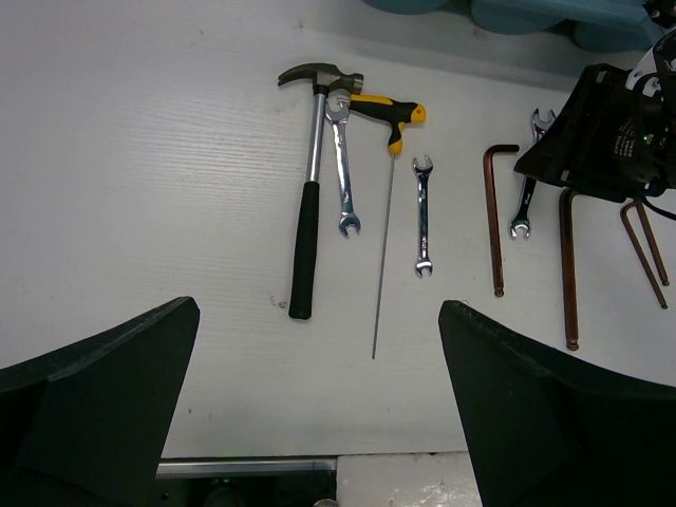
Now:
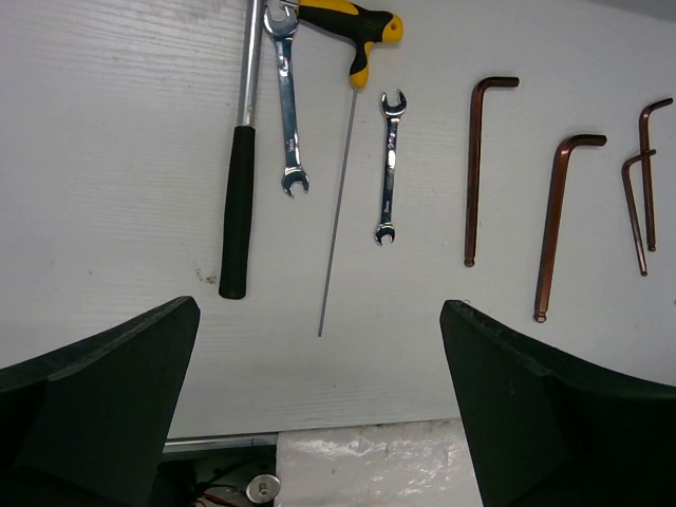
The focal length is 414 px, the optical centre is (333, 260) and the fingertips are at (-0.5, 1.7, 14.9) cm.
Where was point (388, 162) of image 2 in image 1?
[422, 209]
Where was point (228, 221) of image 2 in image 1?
[297, 254]
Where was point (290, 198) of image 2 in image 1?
[346, 238]
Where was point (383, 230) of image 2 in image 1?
[422, 265]
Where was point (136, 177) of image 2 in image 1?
[229, 223]
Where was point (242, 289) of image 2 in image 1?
[308, 312]
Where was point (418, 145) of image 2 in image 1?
[445, 197]
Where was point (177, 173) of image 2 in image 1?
[260, 219]
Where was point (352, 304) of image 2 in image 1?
[400, 329]
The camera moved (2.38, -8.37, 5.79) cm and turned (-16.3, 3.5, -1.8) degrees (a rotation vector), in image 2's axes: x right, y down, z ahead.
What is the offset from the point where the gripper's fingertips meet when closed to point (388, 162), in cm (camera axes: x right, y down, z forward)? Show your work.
In image 1: (422, 209)
Lens distortion: small
With the camera's turn undone = (422, 209) rotated by (16.3, -3.5, 1.8) degrees = (405, 86)
Parallax in y = 86 - 162 = -76 px
Pixels from centre = 86 - 260 = -174 px
Depth = (focal length * move down - pixels from centre * move ahead) / parallax = (414 * (-8.37) - (-174) * 5.79) / (-76) = (-3465.18 - (-1007.46)) / (-76) = -2457.72 / (-76) = 32.3 cm
Right of the camera = (x - centre x) * depth / focal length = (388 - 333) * 32.3 / 414 = 4.3 cm
Down from the camera = (y - centre y) * depth / focal length = (162 - 260) * 32.3 / 414 = -7.6 cm
From the fingertips = (right, down, depth) - fingertips = (4.3, -7.6, 32.3) - (-0.5, 1.7, 14.9) = (4.8, -9.3, 17.4) cm
Between the fingers? no
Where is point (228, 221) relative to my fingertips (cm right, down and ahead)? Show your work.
In image 1: (297, 254)
Lens distortion: small
With the camera's turn undone = (297, 254) rotated by (16.3, -3.5, 1.8) degrees = (271, 130)
Parallax in y = 130 - 221 = -91 px
Pixels from centre = 130 - 260 = -130 px
Depth = (focal length * move down - pixels from centre * move ahead) / parallax = (414 * (-8.37) - (-130) * 5.79) / (-91) = (-3465.18 - (-752.7)) / (-91) = -2712.48 / (-91) = 29.8 cm
Right of the camera = (x - centre x) * depth / focal length = (228 - 333) * 29.8 / 414 = -7.6 cm
Down from the camera = (y - centre y) * depth / focal length = (221 - 260) * 29.8 / 414 = -2.8 cm
From the fingertips = (right, down, depth) - fingertips = (-7.6, -2.8, 29.8) - (-0.5, 1.7, 14.9) = (-7.1, -4.5, 14.9) cm
Between the fingers? no
